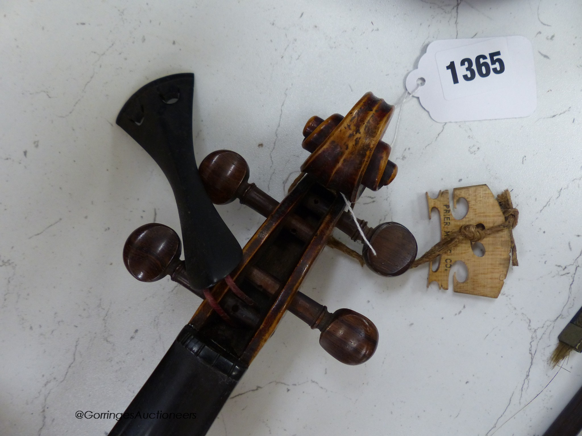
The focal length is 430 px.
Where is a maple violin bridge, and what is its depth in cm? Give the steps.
Pixel: (464, 252)
Opposite edges: (465, 187), (479, 294)
Span in pixels = sqrt((479 - 465)**2 + (294 - 187)**2) = 108 px
True span ~ 4.1 cm
Depth = focal length * true span / span in pixels = 430 * 4.1 / 108 = 16.3 cm
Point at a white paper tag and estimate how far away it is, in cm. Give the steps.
Pixel: (476, 79)
Opposite edges: (406, 82), (534, 75)
Span in pixels = sqrt((534 - 406)**2 + (82 - 75)**2) = 128 px
True span ~ 5.0 cm
Depth = focal length * true span / span in pixels = 430 * 5.0 / 128 = 16.8 cm
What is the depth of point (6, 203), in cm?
15.4
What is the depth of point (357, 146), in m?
0.119
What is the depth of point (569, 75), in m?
0.172
